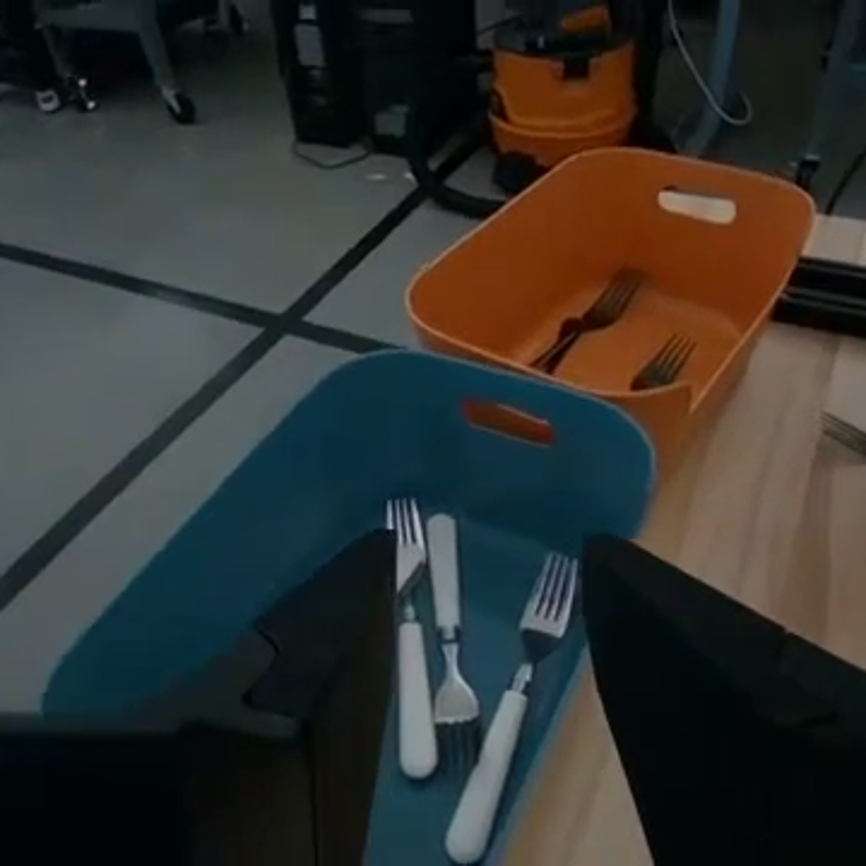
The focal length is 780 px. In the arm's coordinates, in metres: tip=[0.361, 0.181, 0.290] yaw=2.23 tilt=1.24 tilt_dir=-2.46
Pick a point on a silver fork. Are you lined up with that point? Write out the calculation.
Silver fork: pixel (424, 758)
Going straight down, the gripper lands: below the picture
Error right in the picture ≈ -0.040 m
Error up in the picture ≈ 0.125 m
Picture right, in the arm's axes = (cos(yaw), sin(yaw)) = (cos(2.23), sin(2.23)) = (-0.612, 0.790)
Picture up, in the arm's axes = (-sin(yaw), cos(yaw)) = (-0.790, -0.612)
Move = error right · picture right + error up · picture up = -0.040 · (-0.612, 0.790) + 0.125 · (-0.790, -0.612) = (-0.074, -0.108) m
New position = tip + move = (0.361, 0.181) + (-0.074, -0.108) = (0.287, 0.073) m
Distance to move = √((-0.074)² + (-0.108)²) = 0.131 m
Lined up (within 0.02 m)? 0.131 ≥ 0.02, so no
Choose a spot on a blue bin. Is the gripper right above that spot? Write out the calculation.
Blue bin: pixel (376, 441)
Going straight down, the gripper lands: below the picture
Error right in the picture ≈ -0.063 m
Error up in the picture ≈ 0.289 m
Picture right, in the arm's axes = (cos(yaw), sin(yaw)) = (cos(2.23), sin(2.23)) = (-0.612, 0.790)
Picture up, in the arm's axes = (-sin(yaw), cos(yaw)) = (-0.790, -0.612)
Move = error right · picture right + error up · picture up = -0.063 · (-0.612, 0.790) + 0.289 · (-0.790, -0.612) = (-0.190, -0.227) m
New position = tip + move = (0.361, 0.181) + (-0.190, -0.227) = (0.171, -0.046) m
Distance to move = √((-0.190)² + (-0.227)²) = 0.296 m
Lined up (within 0.02 m)? 0.296 ≥ 0.02, so no
